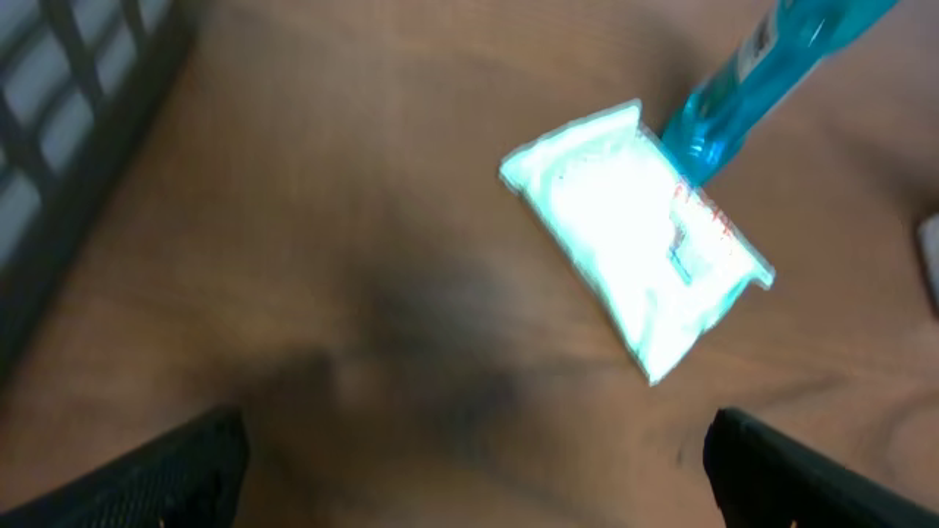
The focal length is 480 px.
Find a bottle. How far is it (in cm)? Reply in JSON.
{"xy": [807, 28], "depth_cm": 19.8}
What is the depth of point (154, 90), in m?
0.223
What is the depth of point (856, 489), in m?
0.062
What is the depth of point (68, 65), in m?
0.159
